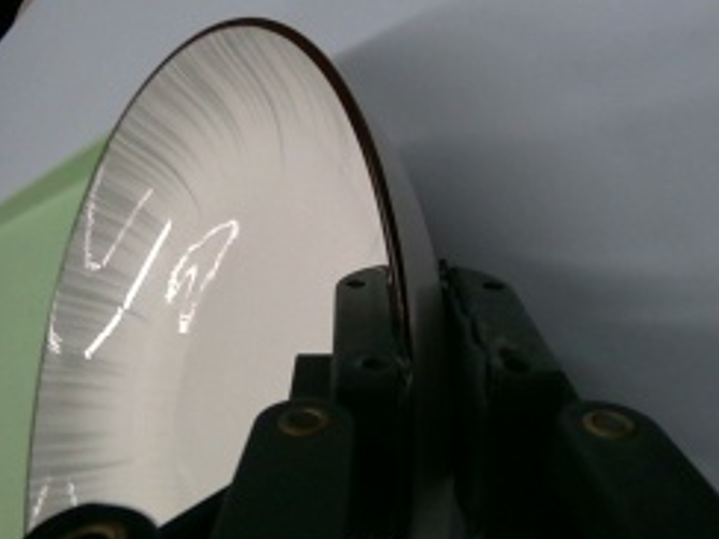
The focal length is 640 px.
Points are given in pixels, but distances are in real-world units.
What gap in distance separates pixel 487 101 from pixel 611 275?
5.1 centimetres

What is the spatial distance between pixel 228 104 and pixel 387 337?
10.7 cm

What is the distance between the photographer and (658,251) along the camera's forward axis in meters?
0.11

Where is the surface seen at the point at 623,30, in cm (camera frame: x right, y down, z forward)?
(5.0, -4.5, 12.0)

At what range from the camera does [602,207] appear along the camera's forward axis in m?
0.12

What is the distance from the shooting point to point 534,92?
0.13 m

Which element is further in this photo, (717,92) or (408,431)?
(717,92)

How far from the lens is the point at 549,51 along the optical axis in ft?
0.43

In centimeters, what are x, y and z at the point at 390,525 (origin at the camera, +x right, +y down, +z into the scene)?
(0.4, 3.0, 7.4)

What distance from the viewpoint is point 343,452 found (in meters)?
0.06

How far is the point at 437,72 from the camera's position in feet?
0.51

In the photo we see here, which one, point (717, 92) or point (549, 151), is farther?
point (549, 151)

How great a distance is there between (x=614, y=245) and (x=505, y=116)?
0.04 meters

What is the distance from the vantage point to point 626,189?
4.46 inches

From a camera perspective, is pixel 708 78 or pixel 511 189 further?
pixel 511 189

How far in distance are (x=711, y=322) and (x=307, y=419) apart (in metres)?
0.07

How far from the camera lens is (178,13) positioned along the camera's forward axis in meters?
0.29
